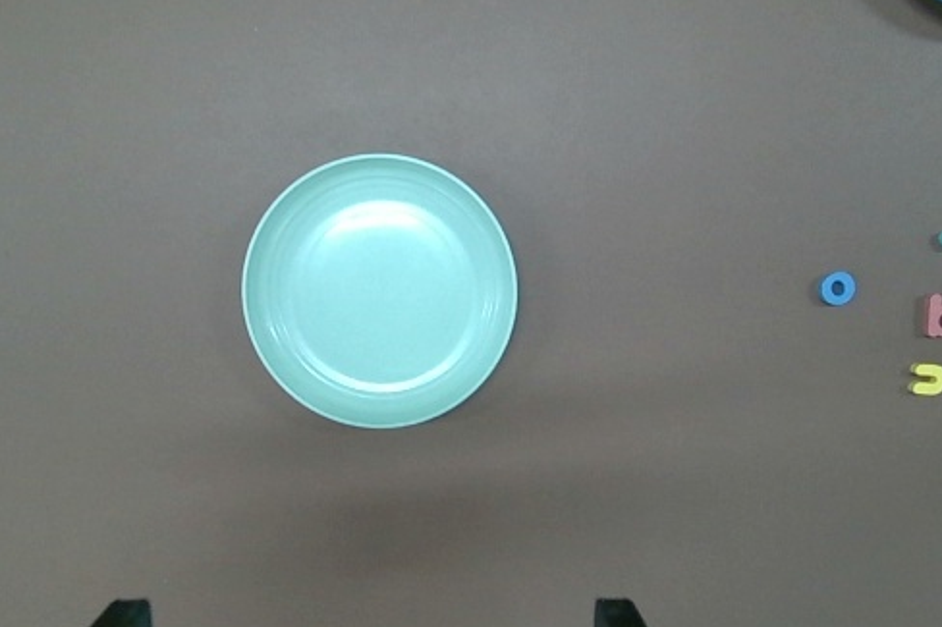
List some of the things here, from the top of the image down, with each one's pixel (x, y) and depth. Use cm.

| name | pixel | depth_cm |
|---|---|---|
| blue letter o | [836, 288] | 56.0 |
| mint green plate | [381, 292] | 55.7 |

